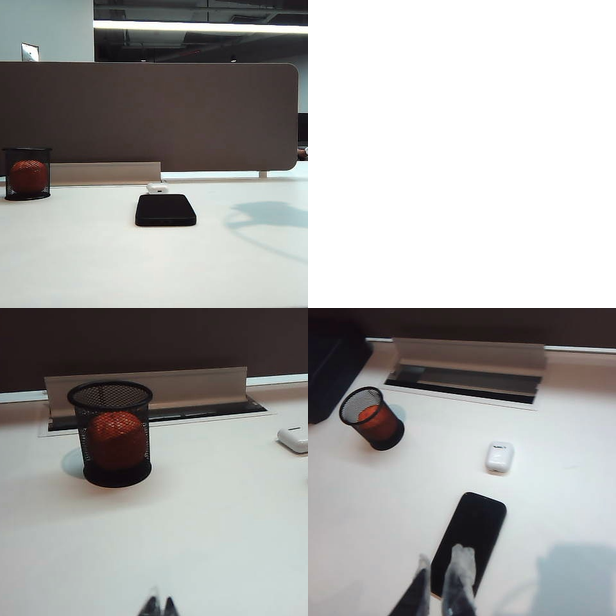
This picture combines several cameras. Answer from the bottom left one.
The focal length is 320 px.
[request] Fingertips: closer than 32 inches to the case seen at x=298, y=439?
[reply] Yes
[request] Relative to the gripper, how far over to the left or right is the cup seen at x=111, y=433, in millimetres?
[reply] Probably 78 millimetres to the left.
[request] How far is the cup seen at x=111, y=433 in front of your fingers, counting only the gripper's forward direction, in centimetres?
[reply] 26.2 centimetres in the pointing direction.
